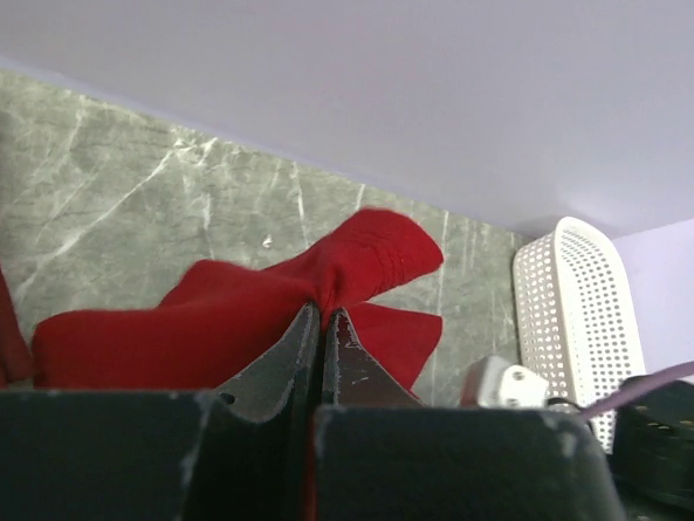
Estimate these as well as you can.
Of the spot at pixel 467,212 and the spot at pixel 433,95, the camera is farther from the spot at pixel 467,212.
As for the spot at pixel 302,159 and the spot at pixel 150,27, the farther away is the spot at pixel 302,159.
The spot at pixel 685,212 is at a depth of 68 cm.
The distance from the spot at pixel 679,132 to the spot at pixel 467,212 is 25 cm.
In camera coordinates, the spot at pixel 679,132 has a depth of 46 cm.
